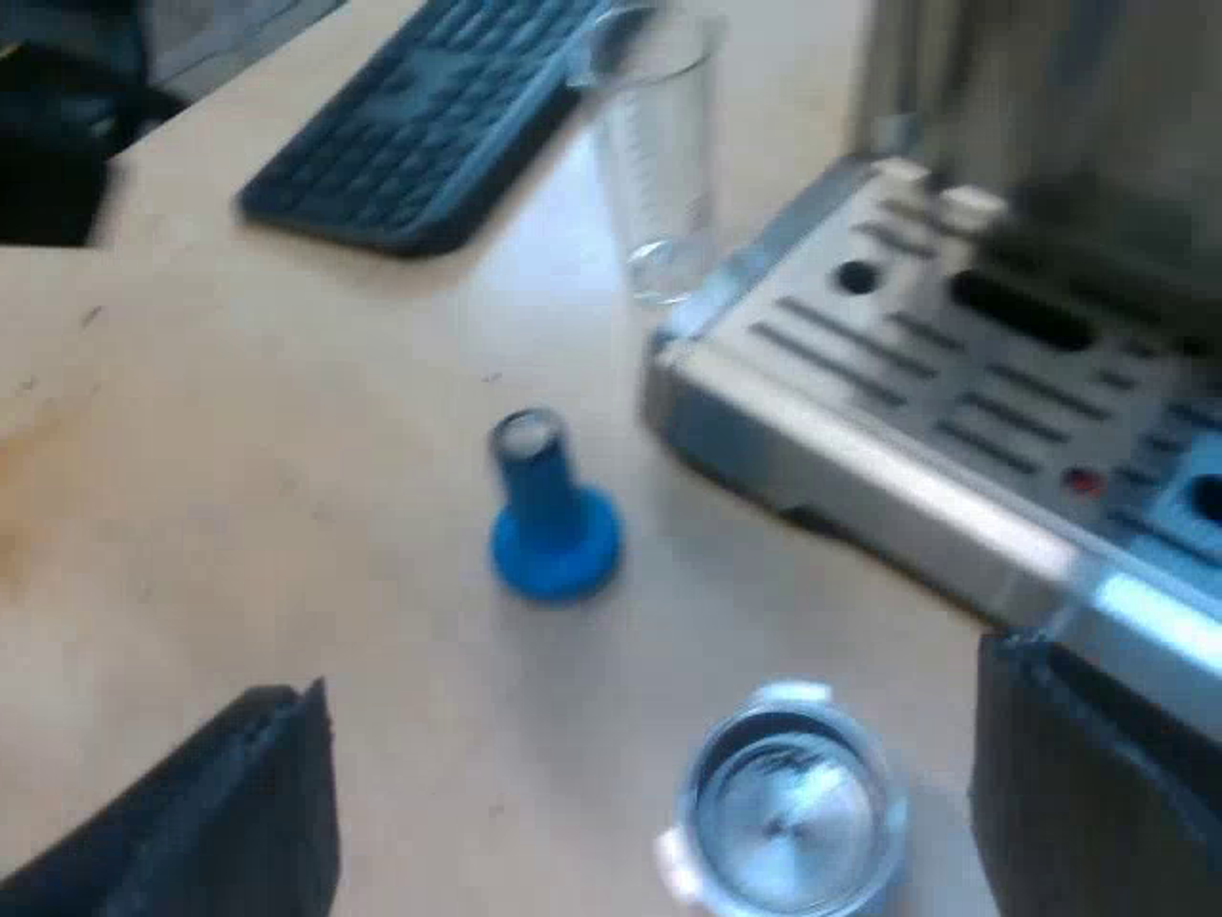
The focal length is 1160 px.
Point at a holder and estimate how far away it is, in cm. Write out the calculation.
Location: (787, 812)
Edge pixels: (682, 798), (907, 798)
Apparent size = 907 - 682 = 225 px
True size ~ 5.9 cm
Distance from the camera = focal length * true size / apparent size = 1160 * 5.9 / 225 = 30.4 cm
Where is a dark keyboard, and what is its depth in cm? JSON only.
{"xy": [422, 115], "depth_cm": 60.5}
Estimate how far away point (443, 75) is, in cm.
62.5
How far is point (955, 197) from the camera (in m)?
0.448
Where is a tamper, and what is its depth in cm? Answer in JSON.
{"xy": [550, 507], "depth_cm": 40.5}
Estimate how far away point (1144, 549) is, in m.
0.349
